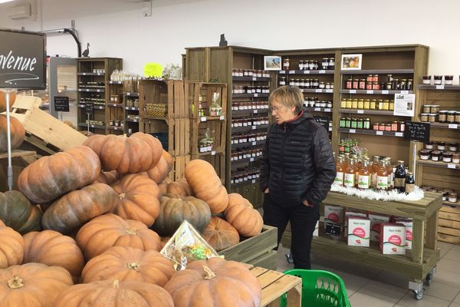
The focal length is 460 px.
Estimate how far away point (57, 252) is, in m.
1.703
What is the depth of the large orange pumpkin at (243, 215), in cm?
248.6
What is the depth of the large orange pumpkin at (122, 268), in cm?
154.8
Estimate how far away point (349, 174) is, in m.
4.586
